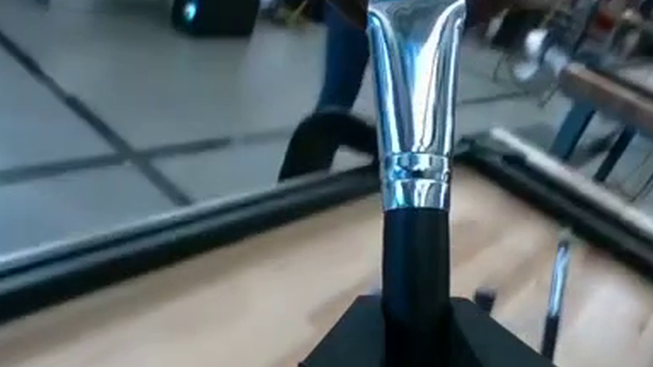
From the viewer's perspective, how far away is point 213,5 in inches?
125.85

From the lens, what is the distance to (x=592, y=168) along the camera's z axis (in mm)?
2335

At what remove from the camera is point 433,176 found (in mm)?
99

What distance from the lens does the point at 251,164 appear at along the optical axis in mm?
2130

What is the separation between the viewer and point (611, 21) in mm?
3970

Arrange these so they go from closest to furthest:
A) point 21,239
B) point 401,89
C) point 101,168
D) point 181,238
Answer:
point 401,89 → point 181,238 → point 21,239 → point 101,168

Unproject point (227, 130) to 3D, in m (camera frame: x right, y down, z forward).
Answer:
(-0.400, -0.211, 2.329)

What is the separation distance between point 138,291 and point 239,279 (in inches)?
2.22

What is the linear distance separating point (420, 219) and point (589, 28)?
4.593 meters

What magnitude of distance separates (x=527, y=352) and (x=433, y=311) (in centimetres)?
2.0

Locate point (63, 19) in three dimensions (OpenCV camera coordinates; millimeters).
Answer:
(-1249, -775, 2811)

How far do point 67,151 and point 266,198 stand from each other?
1.672 meters

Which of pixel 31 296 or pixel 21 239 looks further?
pixel 21 239

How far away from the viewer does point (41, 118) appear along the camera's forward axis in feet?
6.447

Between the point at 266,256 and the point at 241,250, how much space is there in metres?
0.016

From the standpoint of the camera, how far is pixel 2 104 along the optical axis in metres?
1.963

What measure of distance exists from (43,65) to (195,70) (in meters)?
0.677

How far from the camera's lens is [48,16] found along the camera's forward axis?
2770 mm

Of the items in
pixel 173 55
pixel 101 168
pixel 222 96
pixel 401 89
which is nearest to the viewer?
pixel 401 89

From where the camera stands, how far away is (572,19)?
13.743 ft

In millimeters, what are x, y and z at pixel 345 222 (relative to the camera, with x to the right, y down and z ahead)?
(15, 30, 412)

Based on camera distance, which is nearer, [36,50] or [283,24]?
[36,50]

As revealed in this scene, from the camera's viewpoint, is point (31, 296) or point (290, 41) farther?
point (290, 41)
